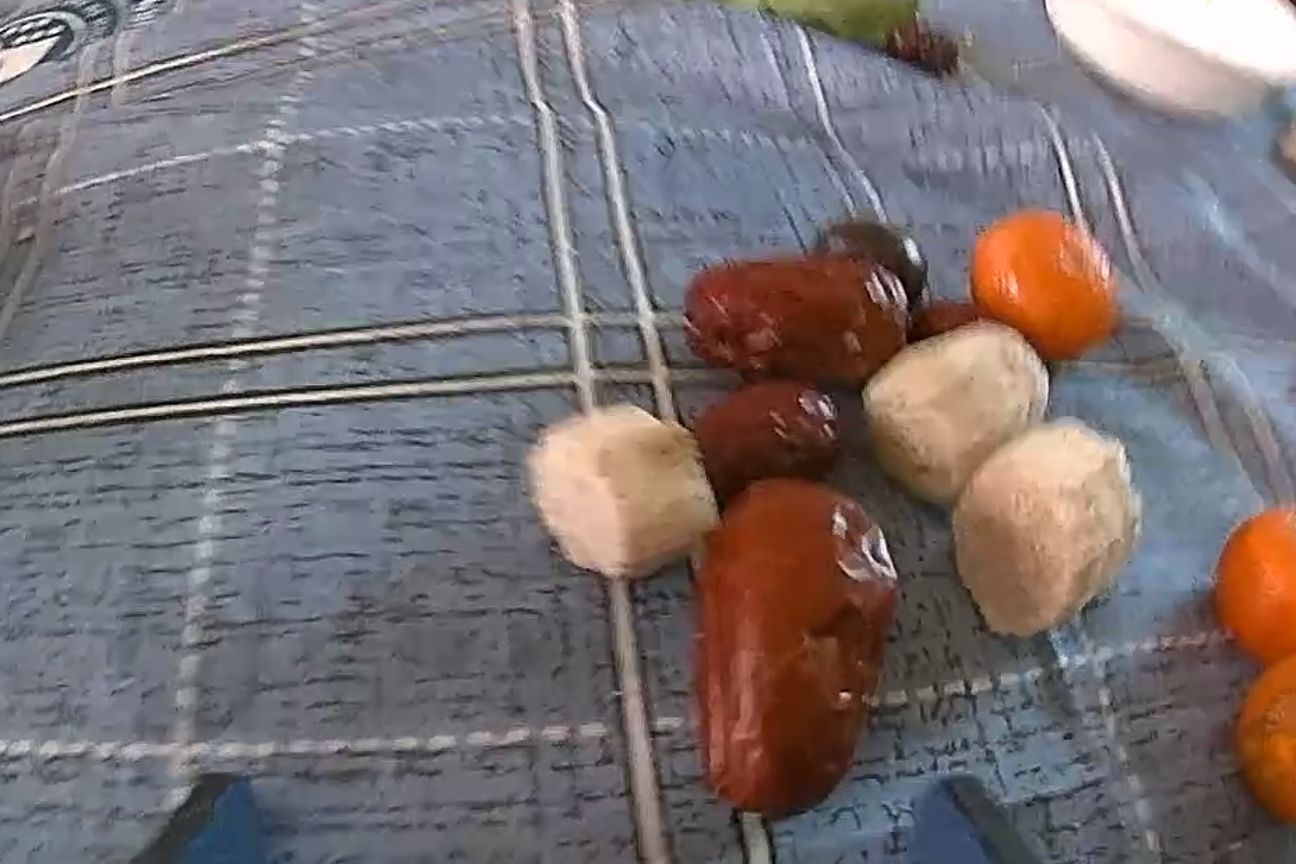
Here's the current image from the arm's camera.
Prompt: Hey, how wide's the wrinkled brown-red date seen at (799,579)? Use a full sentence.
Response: The real-world width of the wrinkled brown-red date seen at (799,579) is close to 26 millimeters.

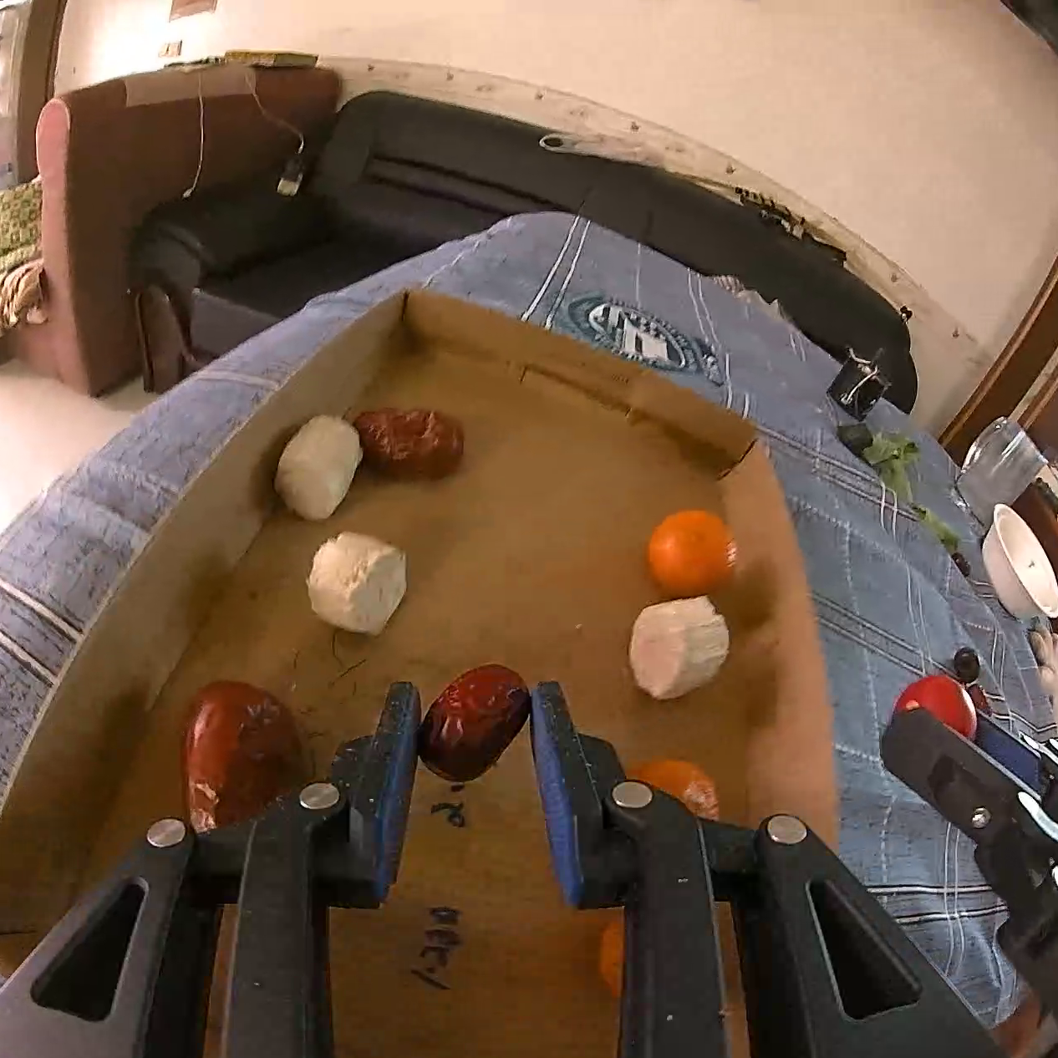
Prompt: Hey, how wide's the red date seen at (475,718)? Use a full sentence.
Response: The real-world width of the red date seen at (475,718) is close to 19 millimeters.

